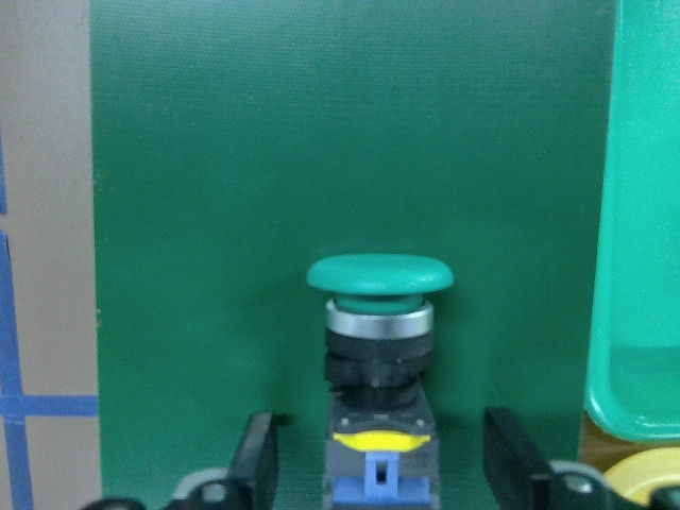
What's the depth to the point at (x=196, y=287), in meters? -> 0.148 meters
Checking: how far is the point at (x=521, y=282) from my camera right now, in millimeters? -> 149 millimeters
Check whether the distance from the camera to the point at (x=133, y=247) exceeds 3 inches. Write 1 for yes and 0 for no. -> 1
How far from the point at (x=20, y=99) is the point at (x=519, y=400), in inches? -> 9.1 inches
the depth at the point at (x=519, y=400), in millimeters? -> 153 millimeters
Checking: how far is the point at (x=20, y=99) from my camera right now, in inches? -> 8.3 inches
